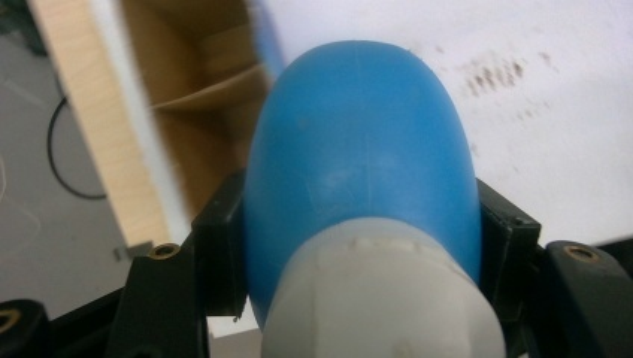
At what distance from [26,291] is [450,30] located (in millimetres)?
1659

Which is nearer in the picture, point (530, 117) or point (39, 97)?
point (530, 117)

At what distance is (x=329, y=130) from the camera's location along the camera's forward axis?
0.249 feet

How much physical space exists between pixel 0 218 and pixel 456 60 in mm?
1602

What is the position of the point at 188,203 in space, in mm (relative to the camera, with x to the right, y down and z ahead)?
(-107, 20, 270)

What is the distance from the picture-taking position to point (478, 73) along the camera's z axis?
0.39 meters

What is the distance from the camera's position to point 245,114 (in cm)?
39.7

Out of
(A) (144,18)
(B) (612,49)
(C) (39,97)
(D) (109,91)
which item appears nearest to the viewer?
(A) (144,18)

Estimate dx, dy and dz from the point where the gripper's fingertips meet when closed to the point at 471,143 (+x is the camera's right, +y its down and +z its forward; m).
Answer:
(0.181, -0.051, 0.286)

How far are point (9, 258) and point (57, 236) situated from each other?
227 mm

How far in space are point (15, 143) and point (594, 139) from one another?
1.62 metres

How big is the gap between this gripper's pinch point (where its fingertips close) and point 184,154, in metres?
0.21

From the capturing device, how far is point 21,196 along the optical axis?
46.56 inches

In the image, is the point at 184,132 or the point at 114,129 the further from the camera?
the point at 114,129

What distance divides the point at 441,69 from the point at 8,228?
5.169 ft

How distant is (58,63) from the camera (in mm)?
430

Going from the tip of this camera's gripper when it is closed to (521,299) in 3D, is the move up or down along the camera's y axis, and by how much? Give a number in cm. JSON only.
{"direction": "down", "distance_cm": 2.2}

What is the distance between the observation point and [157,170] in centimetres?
44.3

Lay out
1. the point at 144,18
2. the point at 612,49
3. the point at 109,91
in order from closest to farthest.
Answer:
the point at 144,18 < the point at 612,49 < the point at 109,91

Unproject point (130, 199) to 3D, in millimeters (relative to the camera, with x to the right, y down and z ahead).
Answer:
(-266, 28, 461)

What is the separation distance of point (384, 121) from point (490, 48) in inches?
15.21

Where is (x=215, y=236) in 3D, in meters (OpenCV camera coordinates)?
(-0.024, 0.013, 0.075)

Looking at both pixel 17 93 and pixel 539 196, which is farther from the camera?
pixel 17 93

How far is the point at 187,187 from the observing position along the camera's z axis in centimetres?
27.4

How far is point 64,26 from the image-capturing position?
420 mm

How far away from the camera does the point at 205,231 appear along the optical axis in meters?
0.07

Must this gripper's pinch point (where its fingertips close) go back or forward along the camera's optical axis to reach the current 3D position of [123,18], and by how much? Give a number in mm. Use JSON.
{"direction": "forward", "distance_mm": 145}
